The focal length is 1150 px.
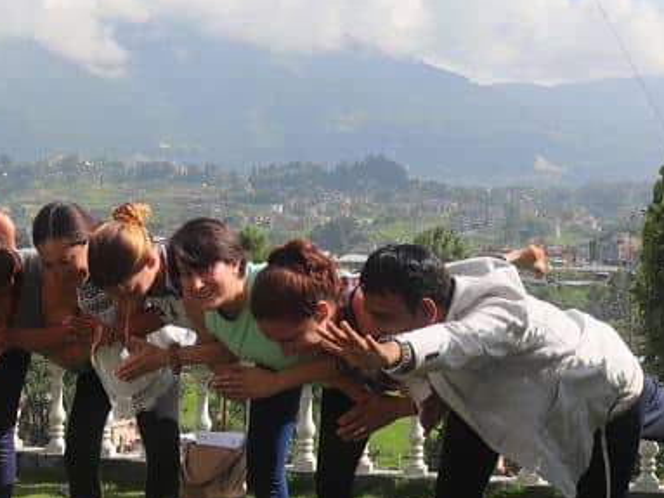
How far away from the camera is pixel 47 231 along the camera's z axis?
5.32 m

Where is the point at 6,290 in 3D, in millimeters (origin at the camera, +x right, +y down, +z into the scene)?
(-1586, 208, 5462)

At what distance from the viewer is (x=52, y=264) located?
5.44 m

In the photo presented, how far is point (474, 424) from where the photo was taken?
13.5 feet

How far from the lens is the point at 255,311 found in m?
4.56

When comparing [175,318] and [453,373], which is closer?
[453,373]

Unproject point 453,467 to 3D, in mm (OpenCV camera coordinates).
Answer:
(432, 809, 4442)

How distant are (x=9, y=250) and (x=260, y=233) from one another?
34.1m

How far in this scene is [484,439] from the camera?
14.0 feet

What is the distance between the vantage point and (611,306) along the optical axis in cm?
1405

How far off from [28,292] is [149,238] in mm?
828

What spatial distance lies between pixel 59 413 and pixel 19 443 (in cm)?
61

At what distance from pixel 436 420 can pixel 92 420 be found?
1.74 metres

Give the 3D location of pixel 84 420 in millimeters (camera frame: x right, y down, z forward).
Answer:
(-1200, 839, 5499)

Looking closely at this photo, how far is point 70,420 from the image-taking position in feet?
18.3

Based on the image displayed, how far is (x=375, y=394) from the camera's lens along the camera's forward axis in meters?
4.76

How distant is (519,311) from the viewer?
13.0 ft

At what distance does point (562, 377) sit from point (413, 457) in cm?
442

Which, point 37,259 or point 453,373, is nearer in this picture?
point 453,373

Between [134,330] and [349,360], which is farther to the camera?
[134,330]

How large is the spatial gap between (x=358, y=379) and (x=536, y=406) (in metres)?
0.96
